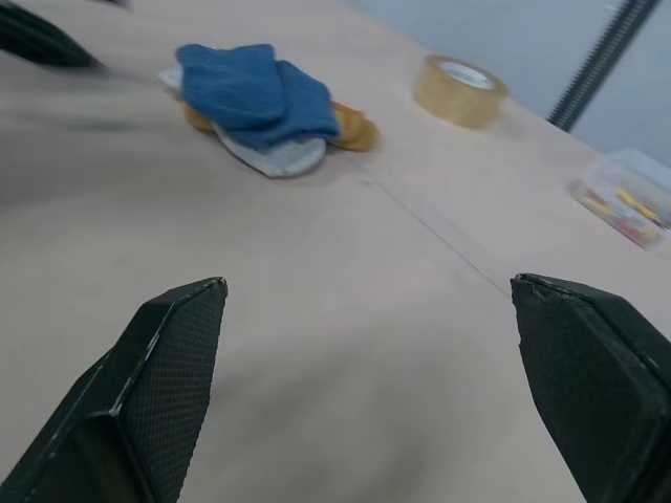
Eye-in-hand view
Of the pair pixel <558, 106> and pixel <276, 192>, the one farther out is pixel <558, 106>.
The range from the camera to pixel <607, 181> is 43.8 cm.
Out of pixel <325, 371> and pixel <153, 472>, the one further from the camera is pixel <325, 371>.
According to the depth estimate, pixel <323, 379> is 19.0 cm from the camera.
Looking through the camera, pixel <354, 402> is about 18.4 cm away.
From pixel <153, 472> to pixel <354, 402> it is 13.1 cm.
